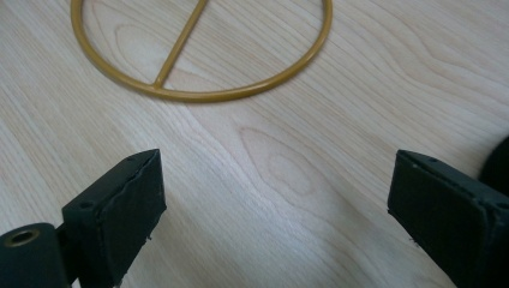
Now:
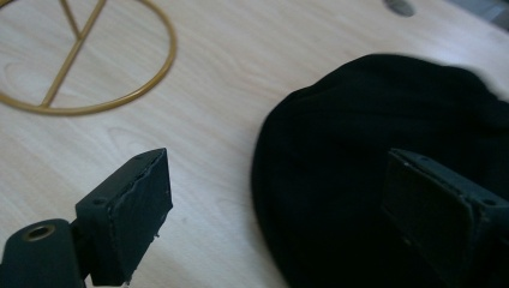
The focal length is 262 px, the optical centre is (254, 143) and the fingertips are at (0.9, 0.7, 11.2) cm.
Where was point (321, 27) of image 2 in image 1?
out of view
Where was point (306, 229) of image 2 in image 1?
out of view
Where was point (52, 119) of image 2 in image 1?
[165, 105]
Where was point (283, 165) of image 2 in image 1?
out of view
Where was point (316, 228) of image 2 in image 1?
out of view
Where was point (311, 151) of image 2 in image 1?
out of view
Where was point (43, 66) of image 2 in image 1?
[159, 30]
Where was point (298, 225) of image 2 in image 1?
out of view
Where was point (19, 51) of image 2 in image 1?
[133, 9]
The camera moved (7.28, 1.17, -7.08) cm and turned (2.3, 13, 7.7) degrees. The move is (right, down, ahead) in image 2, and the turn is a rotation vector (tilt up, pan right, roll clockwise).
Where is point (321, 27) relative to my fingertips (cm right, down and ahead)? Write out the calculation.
Same point in image 1: out of view, so can't triangulate
Depth by eye ≈ 31.0 cm
Right of the camera ≈ 8.0 cm
Down from the camera ≈ -13.9 cm
Offset = (right, down, depth) − fingertips = (8.0, -13.9, 31.0) − (0.9, 0.7, 11.2) = (7.1, -14.6, 19.8) cm
If I closed now, would that point be between the fingertips? no
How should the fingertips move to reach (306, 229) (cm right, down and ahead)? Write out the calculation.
Same point in image 1: out of view, so can't triangulate
Depth by eye ≈ 15.3 cm
Right of the camera = (x − centre x) × depth ÷ focal length = (306 − 254) × 15.3 ÷ 262 = 3.0 cm
Down from the camera = (y − centre y) × depth ÷ focal length = (229 − 143) × 15.3 ÷ 262 = 5.0 cm
Offset = (right, down, depth) − fingertips = (3.0, 5.0, 15.3) − (0.9, 0.7, 11.2) = (2.1, 4.3, 4.1) cm
If I closed now, would that point be between the fingertips? no
